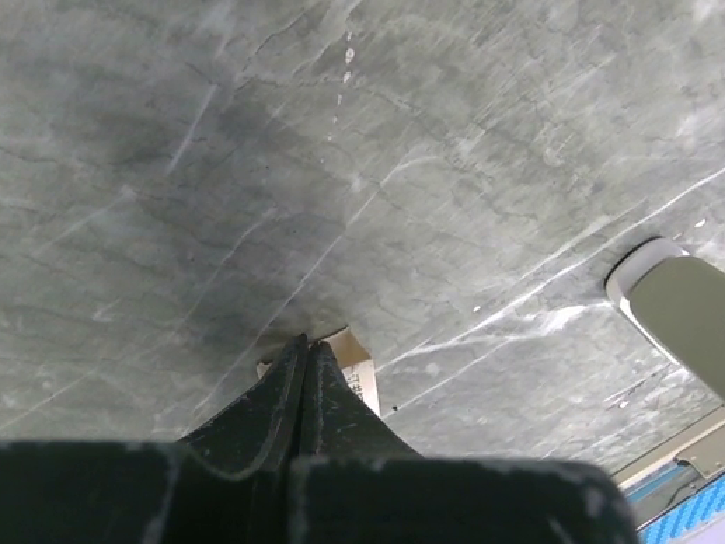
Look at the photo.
Prompt: Distance of point (429, 239) from the lens (centimetres)? Roughly is fine.
Response: Approximately 15 centimetres.

Prompt: Does point (623, 296) fall at a range of less than 10 centimetres from the camera? (yes/no)
Response: No

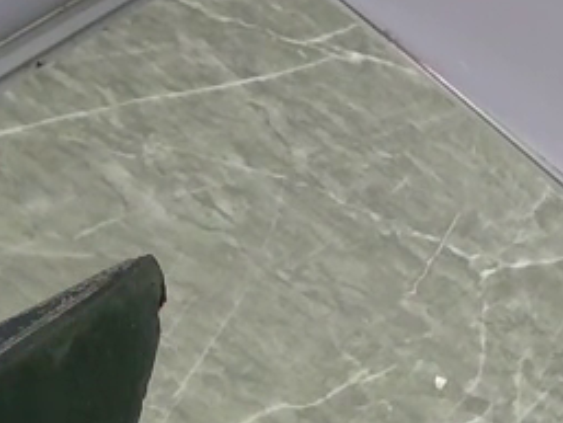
Prompt: Distance of point (58, 283) from the lens (centimetres)? Roughly is fine.
Response: Approximately 49 centimetres.

Prompt: Does point (167, 323) fall at a range of less than 80 centimetres from the camera? (yes/no)
Response: Yes

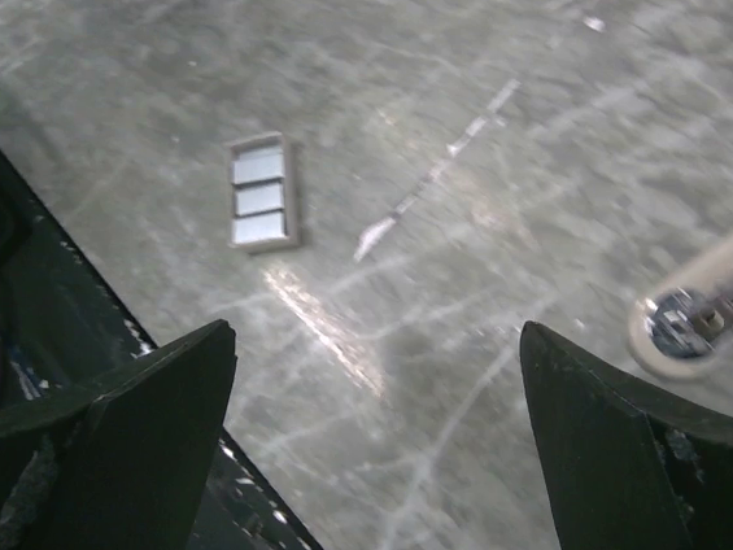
Prompt: Distance of point (31, 105) from the lens (centimetres)? Roughly is fine.
Response: Approximately 32 centimetres.

Prompt: Does point (439, 187) fall at a range of less than 10 centimetres from the camera? (yes/no)
Response: No

